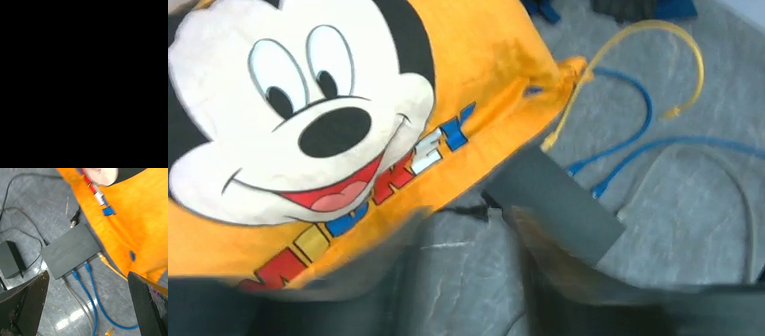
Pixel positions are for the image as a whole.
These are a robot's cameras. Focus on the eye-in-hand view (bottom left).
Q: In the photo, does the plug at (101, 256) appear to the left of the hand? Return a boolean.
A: False
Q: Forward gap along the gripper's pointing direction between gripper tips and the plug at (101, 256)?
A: 181 mm.
